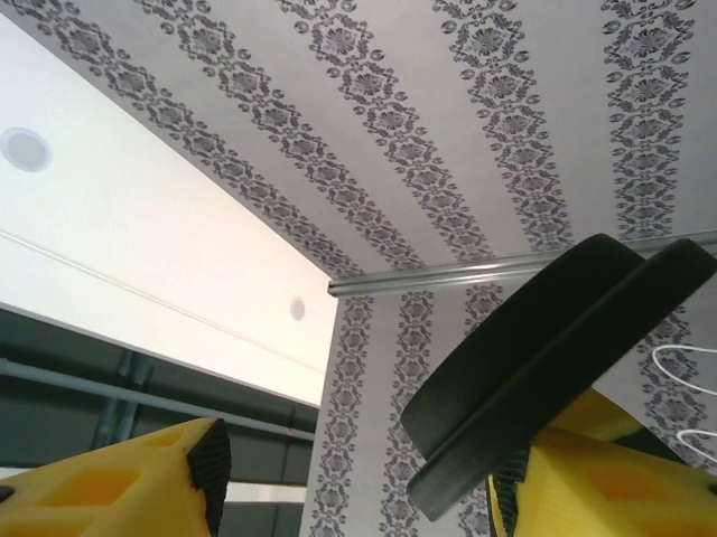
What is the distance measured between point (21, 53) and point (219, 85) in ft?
4.461

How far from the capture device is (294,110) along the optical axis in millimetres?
557

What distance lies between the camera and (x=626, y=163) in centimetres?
55.9

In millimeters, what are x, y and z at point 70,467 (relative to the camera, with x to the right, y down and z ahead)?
(-46, 31, 69)

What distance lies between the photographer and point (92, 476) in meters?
0.070

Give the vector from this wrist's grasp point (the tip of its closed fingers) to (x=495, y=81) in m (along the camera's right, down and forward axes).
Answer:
(0.148, -0.245, 0.383)

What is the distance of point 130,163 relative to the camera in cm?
170.3

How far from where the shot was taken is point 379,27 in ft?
1.439

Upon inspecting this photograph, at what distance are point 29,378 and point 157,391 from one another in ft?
1.852

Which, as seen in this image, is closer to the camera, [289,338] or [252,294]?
[252,294]

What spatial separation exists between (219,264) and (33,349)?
799mm

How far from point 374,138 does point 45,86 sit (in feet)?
4.798

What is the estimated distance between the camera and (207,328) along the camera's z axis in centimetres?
204.4

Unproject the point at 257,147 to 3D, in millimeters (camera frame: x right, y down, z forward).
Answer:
(-146, -181, 632)

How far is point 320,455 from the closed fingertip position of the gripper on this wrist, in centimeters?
80.3

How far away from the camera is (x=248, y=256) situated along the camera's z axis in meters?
2.181

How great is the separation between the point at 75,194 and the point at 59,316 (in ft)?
1.446

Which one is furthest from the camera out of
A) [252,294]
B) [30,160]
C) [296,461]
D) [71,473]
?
[296,461]

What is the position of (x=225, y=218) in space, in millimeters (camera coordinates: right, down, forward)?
(-623, -256, 2062)

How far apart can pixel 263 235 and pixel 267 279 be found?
22.8 centimetres

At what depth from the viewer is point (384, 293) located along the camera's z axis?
0.934m

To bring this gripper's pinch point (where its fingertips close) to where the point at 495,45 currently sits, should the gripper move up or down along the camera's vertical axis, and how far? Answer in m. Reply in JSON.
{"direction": "up", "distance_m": 0.265}

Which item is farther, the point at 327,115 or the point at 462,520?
the point at 462,520

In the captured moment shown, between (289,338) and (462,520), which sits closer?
(462,520)

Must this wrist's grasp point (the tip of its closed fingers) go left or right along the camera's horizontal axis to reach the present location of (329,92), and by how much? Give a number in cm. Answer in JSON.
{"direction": "left", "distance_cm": 3.5}

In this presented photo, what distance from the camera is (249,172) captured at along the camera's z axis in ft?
2.266

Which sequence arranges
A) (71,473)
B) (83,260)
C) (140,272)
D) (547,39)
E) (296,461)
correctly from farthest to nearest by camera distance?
(296,461), (140,272), (83,260), (547,39), (71,473)
